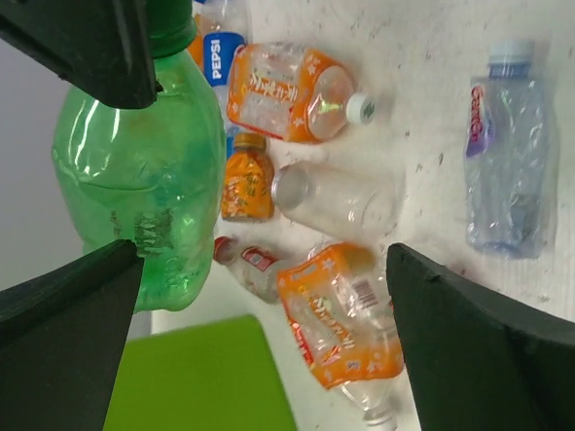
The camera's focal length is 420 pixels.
- Say the green bottle @ column 138, row 158 is blown leftward. Does it drift toward the edge or the middle of the image? Return JSON.
- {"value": "the edge"}
- Suppose the photo fades out column by column, beginning on the left. Is the green bottle @ column 138, row 158 gone before the middle of the picture? Return JSON.
- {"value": "yes"}
